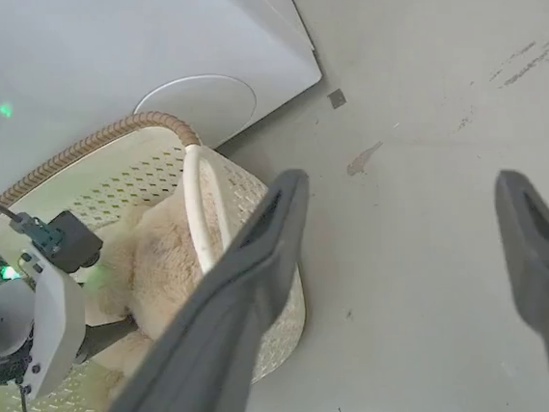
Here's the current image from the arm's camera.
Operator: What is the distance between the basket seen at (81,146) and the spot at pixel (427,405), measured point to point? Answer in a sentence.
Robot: The basket seen at (81,146) and the spot at pixel (427,405) are 38.7 cm apart.
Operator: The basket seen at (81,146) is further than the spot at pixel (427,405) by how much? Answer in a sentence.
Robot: With the spot at pixel (427,405) set to zero depth, the basket seen at (81,146) sits at 9.1 cm.
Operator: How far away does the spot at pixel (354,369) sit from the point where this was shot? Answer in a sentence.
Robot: The z-distance from the camera to the spot at pixel (354,369) is 44.1 cm.
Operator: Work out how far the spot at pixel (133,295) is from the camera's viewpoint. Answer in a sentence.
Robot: Measured from the camera, the spot at pixel (133,295) is 45.4 cm away.
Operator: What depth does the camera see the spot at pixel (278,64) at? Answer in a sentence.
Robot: The range from the camera to the spot at pixel (278,64) is 46.3 cm.
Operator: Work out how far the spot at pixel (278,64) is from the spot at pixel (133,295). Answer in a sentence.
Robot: The distance of the spot at pixel (278,64) from the spot at pixel (133,295) is about 24.6 cm.
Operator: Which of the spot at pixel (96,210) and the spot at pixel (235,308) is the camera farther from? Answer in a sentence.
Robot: Of the spot at pixel (96,210) and the spot at pixel (235,308), the more remote from the camera is the spot at pixel (96,210).
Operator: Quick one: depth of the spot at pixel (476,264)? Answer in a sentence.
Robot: From where the picture was taken, the spot at pixel (476,264) is about 40.1 cm away.
